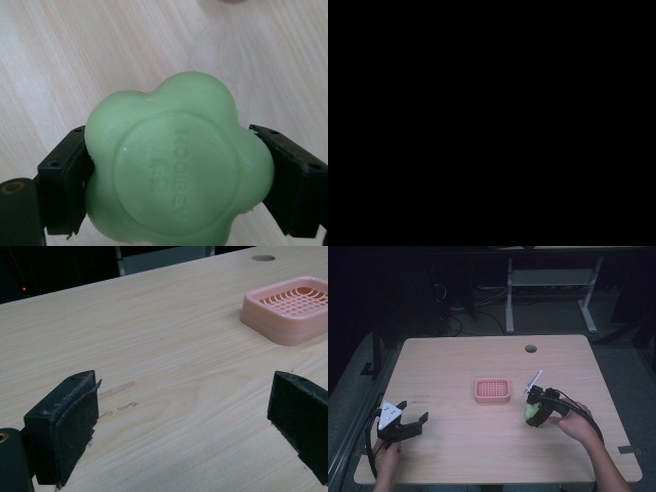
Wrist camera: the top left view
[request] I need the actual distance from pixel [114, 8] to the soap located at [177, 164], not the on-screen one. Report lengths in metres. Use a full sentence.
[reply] The segment joining pixel [114, 8] and the soap located at [177, 164] has a length of 0.132 m.
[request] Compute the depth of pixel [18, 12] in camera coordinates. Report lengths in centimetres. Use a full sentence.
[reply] Pixel [18, 12] has a depth from the camera of 14.8 cm.
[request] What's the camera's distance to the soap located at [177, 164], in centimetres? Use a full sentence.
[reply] The distance from the camera to the soap located at [177, 164] is 6.5 cm.
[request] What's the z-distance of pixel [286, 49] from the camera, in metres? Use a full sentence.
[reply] From the lens, pixel [286, 49] is about 0.164 m away.
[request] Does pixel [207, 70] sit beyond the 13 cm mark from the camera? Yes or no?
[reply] Yes.
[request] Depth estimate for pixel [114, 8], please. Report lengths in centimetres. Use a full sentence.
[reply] Pixel [114, 8] sits 15.4 cm from the camera.
